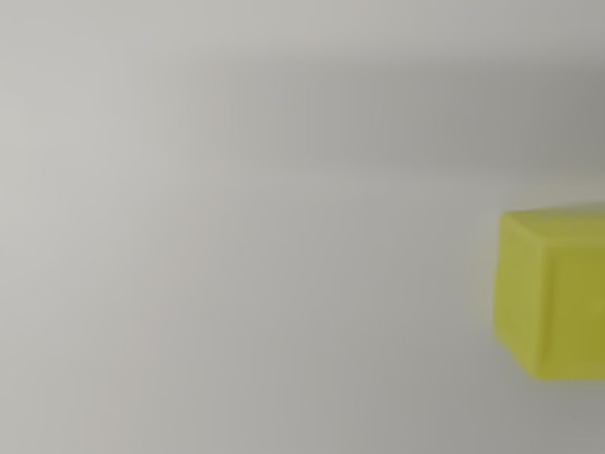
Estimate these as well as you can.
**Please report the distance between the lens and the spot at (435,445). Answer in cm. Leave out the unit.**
36.3

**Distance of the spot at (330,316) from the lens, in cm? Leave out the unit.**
35.2

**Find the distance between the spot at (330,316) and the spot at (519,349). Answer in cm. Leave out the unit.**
8.1

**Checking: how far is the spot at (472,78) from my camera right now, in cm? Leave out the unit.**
33.4

